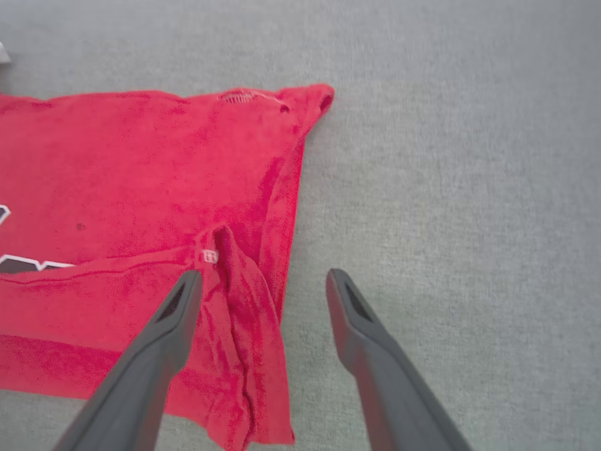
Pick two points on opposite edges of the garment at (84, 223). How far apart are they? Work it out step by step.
Physical span ≈ 21.5 cm
Endpoints: (54, 394), (108, 93)
Span in the image = √((108 − 54)² + (394 − 93)²) = 306 px
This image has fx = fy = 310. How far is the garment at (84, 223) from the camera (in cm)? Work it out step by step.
Distance from the camera = focal length × physical span / span in the image = 310 × 21.5 / 306 = 21.8 cm
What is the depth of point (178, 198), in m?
0.210
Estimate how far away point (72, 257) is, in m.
0.208
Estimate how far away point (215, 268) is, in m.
0.172
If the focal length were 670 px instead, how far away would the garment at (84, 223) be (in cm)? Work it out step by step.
Distance from the camera = focal length × physical span / span in the image = 670 × 21.5 / 306 = 47.1 cm
